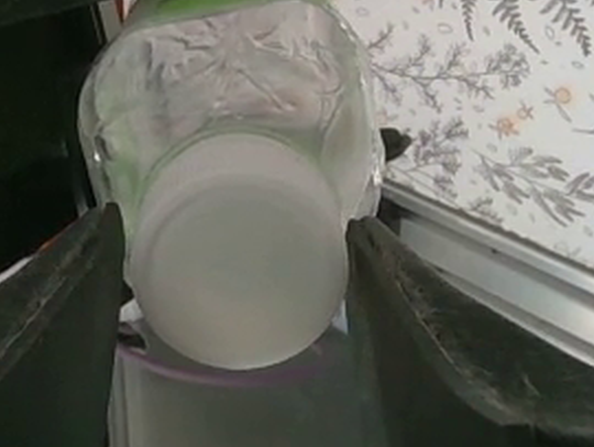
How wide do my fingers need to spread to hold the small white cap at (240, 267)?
3.2cm.

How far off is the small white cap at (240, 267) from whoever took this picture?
12.8cm.

